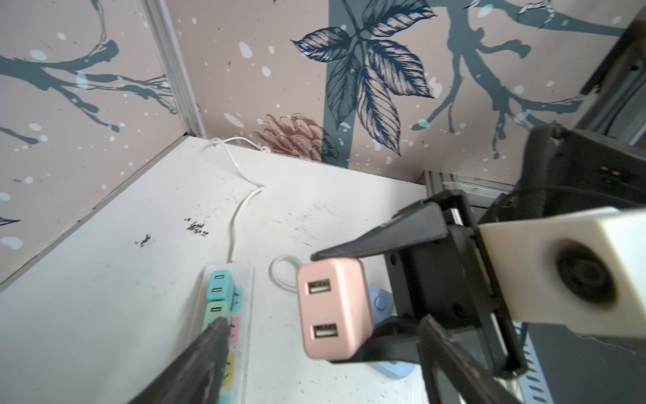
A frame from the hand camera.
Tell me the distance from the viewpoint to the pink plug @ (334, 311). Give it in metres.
0.104 metres.
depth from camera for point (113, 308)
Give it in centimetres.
Somewhere near 35.4 centimetres.
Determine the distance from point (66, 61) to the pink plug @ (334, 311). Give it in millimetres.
It comes to 644 millimetres.
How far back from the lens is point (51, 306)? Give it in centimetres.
About 35.0 centimetres from the camera.
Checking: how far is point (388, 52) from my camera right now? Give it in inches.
About 18.6 inches.
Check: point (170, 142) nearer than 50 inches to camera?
yes
